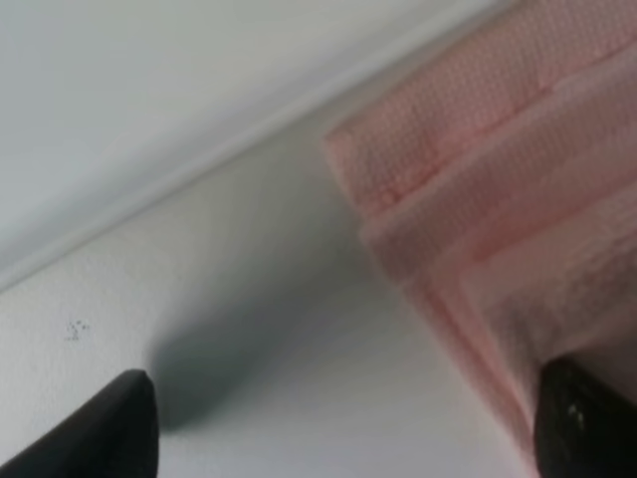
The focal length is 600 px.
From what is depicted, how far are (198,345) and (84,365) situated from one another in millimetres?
24

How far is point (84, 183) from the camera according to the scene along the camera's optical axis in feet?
0.38

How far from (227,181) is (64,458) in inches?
2.22

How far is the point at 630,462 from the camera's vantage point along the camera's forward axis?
0.253 feet

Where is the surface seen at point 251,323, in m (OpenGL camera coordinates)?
(-0.013, -0.017, -0.120)

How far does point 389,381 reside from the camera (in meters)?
0.12

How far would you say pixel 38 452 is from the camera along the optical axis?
0.257 ft

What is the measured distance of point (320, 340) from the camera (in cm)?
12.1

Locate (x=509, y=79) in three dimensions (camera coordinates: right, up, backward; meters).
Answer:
(0.033, 0.027, -0.105)

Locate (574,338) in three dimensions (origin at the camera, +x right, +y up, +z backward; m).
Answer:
(0.047, -0.018, -0.111)

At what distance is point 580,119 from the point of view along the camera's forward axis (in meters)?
0.10

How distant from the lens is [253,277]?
0.12 meters

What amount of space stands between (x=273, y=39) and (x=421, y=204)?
0.04 m

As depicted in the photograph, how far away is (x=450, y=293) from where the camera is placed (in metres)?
0.11

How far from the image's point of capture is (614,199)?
108 mm

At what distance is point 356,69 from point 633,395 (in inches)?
3.10

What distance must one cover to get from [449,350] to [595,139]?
4.6cm
